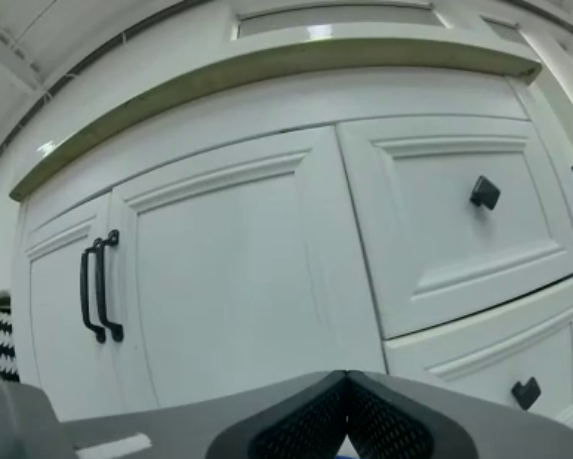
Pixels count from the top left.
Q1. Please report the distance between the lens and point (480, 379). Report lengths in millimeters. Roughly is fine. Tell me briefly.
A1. Roughly 128 millimeters from the viewpoint.

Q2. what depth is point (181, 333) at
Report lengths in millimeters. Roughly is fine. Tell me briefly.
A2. About 206 millimeters.

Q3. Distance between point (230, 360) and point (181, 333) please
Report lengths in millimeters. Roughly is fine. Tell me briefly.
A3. My estimate is 57 millimeters.

